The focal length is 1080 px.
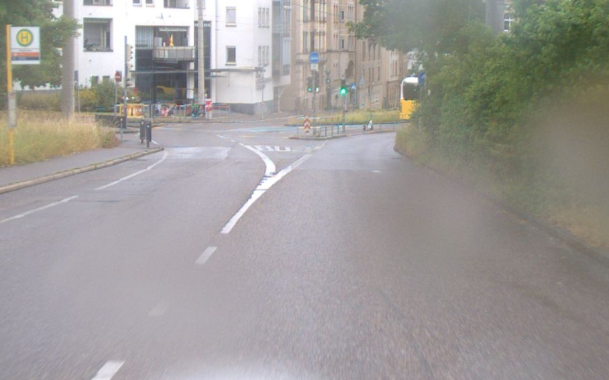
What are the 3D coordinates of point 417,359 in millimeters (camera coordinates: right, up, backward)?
(736, -1041, -7072)

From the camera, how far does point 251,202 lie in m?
19.1

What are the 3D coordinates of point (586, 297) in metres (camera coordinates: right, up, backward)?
(2.46, -0.90, -9.41)

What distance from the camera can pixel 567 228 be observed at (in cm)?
1368

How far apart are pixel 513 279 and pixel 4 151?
62.8 feet

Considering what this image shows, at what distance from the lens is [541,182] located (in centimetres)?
1639

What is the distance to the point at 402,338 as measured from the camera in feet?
25.5

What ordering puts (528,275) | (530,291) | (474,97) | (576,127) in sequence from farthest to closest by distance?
1. (474,97)
2. (576,127)
3. (528,275)
4. (530,291)

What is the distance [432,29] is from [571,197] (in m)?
27.2

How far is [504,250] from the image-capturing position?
41.4 feet

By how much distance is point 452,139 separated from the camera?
1105 inches

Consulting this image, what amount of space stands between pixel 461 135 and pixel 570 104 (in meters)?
10.9

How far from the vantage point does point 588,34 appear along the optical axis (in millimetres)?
14746

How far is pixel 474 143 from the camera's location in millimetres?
23898

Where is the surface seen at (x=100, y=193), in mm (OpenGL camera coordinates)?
(-3972, -51, -21425)

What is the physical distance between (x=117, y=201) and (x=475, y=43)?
966 centimetres

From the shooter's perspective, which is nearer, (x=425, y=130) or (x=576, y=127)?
(x=576, y=127)

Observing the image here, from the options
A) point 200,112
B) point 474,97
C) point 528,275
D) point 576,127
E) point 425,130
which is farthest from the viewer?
point 200,112

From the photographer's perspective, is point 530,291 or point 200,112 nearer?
point 530,291

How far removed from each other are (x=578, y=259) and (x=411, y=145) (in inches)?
1072

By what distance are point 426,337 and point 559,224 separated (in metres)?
7.01

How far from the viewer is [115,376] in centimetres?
652

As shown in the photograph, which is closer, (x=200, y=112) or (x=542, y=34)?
(x=542, y=34)
